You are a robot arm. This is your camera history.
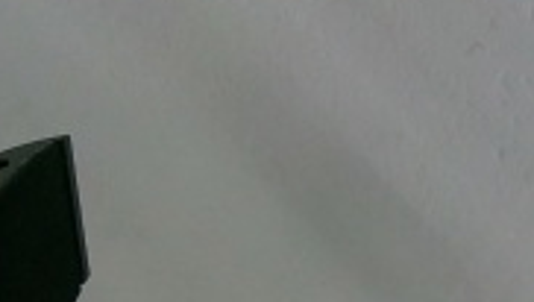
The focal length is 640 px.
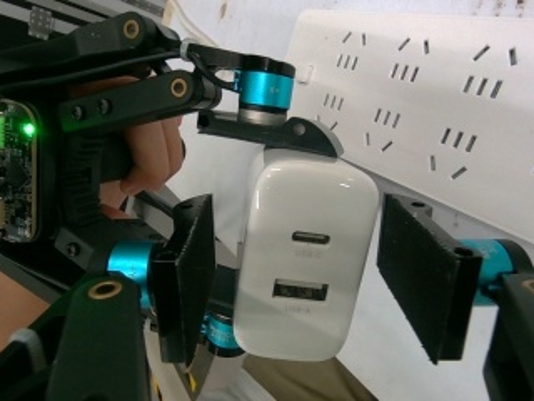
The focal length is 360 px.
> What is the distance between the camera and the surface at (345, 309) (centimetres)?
6.8 cm
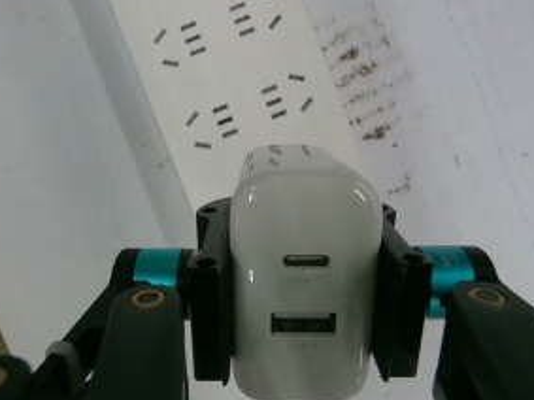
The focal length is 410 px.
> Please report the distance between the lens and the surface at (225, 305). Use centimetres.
8.3 cm
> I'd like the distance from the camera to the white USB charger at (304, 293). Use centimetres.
8.6 cm
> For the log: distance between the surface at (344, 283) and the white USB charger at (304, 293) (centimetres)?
0.8 cm
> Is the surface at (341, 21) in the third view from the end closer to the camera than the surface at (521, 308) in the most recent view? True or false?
False
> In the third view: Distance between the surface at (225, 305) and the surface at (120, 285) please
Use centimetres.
2.2 cm
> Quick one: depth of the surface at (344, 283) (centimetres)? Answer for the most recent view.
8.6 cm
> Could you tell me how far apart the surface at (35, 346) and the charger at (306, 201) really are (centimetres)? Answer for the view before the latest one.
6.1 cm
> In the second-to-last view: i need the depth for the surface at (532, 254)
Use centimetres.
17.2 cm
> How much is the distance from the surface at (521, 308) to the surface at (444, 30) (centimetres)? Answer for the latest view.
20.3 cm
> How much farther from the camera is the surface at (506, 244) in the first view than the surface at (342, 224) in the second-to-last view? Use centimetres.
14.9 cm
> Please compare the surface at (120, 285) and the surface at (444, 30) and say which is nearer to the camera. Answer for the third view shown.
The surface at (120, 285)
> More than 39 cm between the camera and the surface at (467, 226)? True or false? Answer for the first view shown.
False
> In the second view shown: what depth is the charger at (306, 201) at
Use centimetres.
6.3 cm
